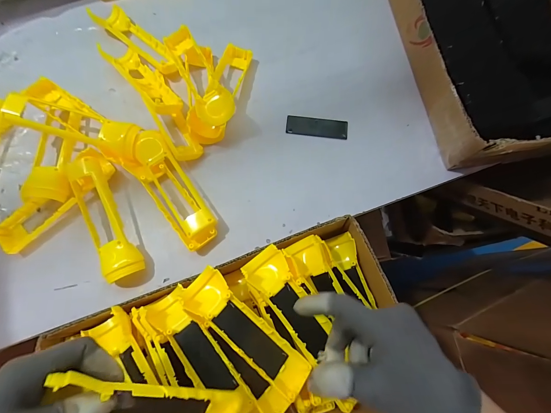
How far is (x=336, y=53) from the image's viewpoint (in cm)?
46.6

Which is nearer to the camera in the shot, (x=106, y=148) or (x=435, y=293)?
(x=106, y=148)

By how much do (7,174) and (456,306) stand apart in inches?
35.36

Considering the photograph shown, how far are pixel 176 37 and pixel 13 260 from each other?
0.381 metres

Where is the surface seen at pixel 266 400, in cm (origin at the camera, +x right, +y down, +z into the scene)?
(-1.0, 21.4, 29.7)

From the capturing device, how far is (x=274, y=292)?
305mm

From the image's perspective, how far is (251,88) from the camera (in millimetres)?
430

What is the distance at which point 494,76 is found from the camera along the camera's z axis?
400mm

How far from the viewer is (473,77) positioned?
16.47 inches

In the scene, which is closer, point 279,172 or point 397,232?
point 279,172

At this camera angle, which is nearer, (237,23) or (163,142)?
(163,142)

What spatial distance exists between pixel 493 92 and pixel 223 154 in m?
0.412

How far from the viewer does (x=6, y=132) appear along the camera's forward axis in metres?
0.395

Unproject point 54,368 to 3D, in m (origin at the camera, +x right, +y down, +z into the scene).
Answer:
(-0.163, 0.120, 0.198)

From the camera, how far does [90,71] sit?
0.515 meters

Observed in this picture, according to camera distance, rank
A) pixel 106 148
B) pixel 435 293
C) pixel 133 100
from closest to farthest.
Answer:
pixel 106 148 → pixel 133 100 → pixel 435 293

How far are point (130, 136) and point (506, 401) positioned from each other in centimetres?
63.2

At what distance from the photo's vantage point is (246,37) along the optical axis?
48.6cm

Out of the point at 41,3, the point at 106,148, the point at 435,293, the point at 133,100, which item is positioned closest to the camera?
the point at 106,148

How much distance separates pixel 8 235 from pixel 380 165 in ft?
1.694

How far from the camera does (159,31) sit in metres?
0.460

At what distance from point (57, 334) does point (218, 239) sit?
8.97 inches

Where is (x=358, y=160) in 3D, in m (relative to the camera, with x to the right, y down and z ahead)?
(0.122, -0.068, 0.395)
